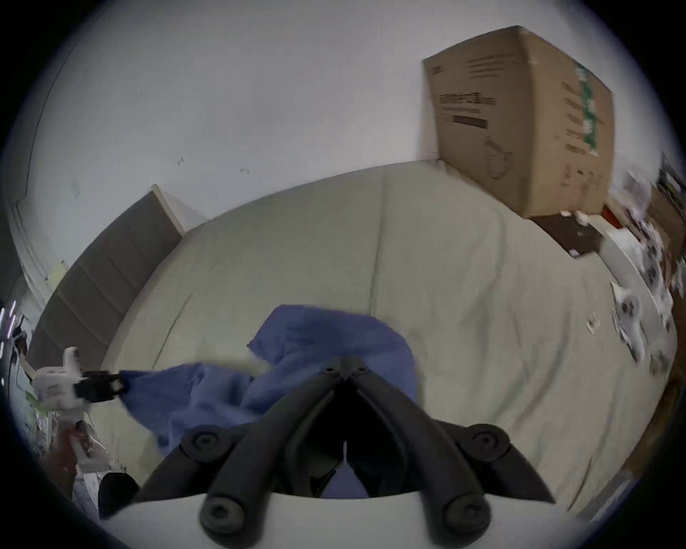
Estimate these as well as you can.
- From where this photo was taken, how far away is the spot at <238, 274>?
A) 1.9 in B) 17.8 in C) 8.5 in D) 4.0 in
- B
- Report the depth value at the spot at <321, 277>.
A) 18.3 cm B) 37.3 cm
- B
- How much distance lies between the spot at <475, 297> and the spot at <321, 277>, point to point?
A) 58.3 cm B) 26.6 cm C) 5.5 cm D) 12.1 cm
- B
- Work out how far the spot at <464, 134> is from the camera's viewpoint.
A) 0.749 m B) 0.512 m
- B
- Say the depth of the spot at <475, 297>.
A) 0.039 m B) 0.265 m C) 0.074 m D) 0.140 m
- B
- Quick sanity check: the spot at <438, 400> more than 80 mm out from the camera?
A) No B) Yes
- B
